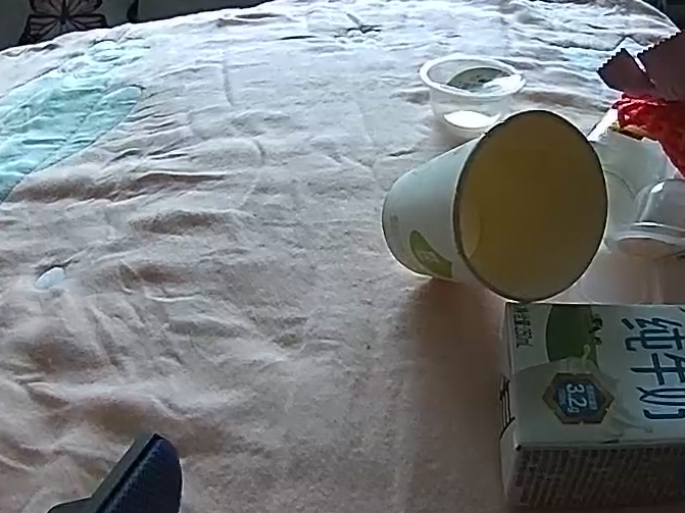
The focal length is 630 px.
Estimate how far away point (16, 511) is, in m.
0.192
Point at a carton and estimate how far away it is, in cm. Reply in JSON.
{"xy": [609, 394], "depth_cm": 19.7}
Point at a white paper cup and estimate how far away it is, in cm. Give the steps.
Pixel: (507, 214)
Edges: (462, 145), (545, 298)
Size in pixels = √((545 - 462)² + (298 - 145)²) = 174 px
Actual size ≈ 6.5 cm
Depth = focal length × actual size / size in pixels = 630 × 6.5 / 174 = 23.5 cm
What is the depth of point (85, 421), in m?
0.230
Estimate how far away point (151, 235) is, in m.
0.330
